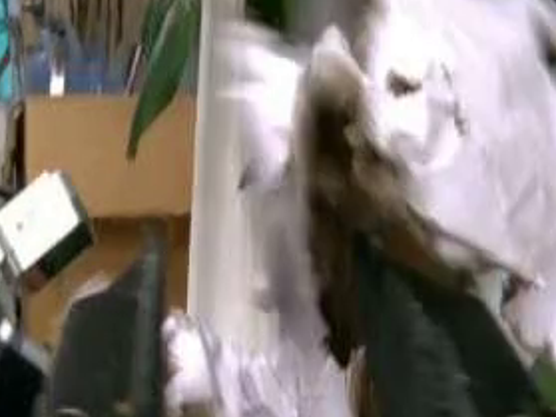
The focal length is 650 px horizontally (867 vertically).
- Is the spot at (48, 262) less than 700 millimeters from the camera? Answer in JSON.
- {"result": true}
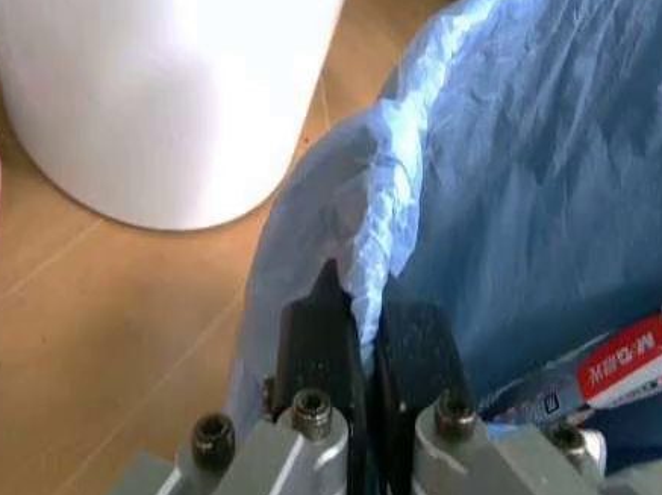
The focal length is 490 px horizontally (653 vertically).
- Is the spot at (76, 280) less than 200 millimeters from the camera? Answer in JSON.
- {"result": false}
